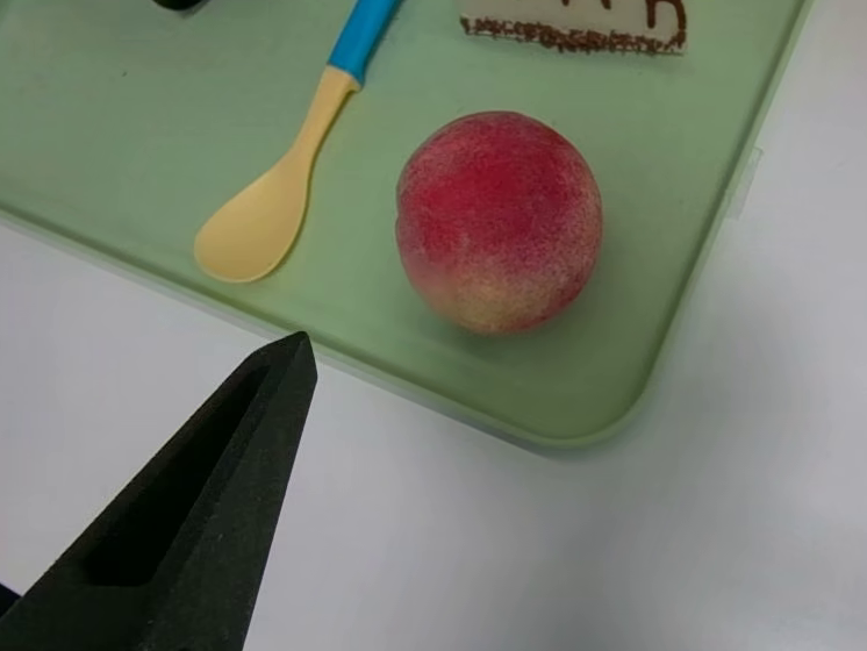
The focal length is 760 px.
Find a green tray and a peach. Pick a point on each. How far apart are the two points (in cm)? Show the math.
Green tray: at (113, 108), depth: about 35.4 cm
Peach: at (500, 195), depth: about 23.2 cm
Difference across the image: about 20.3 cm
Depth difference = 35.4 - 23.2 = 12.2 cm
Distance = sqrt(difference across the image^2 + depth difference^2) = sqrt(20.3^2 + 12.2^2) = 23.7 cm
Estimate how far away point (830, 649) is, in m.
0.254
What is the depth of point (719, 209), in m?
0.288
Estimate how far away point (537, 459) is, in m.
0.285
